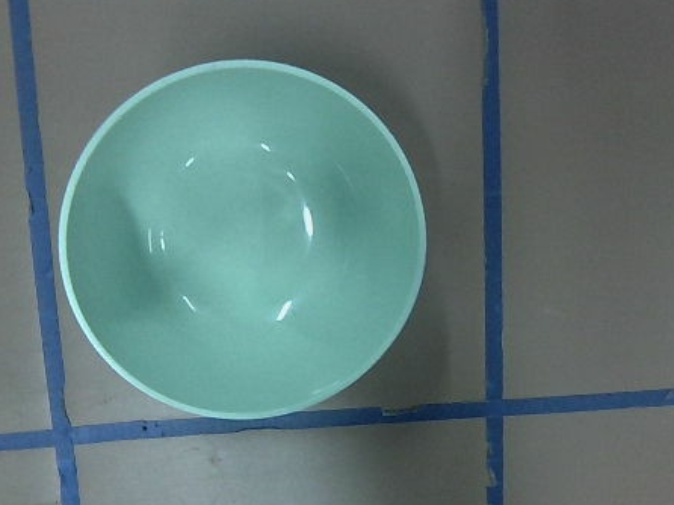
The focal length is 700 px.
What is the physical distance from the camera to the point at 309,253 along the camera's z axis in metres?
0.365

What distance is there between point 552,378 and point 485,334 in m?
0.046

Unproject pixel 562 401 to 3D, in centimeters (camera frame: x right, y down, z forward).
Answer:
(12.9, 8.5, 39.1)

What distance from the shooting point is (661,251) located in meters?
0.386

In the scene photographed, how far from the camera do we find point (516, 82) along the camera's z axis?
37.7cm

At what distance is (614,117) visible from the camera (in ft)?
1.246

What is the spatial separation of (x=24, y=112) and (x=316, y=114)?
0.161 m

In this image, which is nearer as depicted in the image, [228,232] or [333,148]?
[333,148]

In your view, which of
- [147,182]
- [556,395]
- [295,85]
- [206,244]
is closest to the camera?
[295,85]

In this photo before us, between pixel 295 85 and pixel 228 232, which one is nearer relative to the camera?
pixel 295 85

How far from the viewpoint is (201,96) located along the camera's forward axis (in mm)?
310

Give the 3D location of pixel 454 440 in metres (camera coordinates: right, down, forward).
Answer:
(0.067, 0.107, 0.391)

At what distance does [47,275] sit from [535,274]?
0.868 ft

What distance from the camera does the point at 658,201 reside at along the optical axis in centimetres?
38.4

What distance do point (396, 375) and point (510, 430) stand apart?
73 millimetres

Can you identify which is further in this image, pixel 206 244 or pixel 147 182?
pixel 206 244

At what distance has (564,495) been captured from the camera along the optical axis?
1.297ft

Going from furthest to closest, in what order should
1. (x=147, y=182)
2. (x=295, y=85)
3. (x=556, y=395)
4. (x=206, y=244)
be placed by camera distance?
(x=556, y=395) > (x=206, y=244) > (x=147, y=182) > (x=295, y=85)

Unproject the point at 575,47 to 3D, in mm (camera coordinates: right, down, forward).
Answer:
(127, -109, 376)

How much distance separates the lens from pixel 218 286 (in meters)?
0.366

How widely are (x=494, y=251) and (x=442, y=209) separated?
3.8 centimetres

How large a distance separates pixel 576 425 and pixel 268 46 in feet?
0.884

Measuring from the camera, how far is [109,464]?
38.8cm
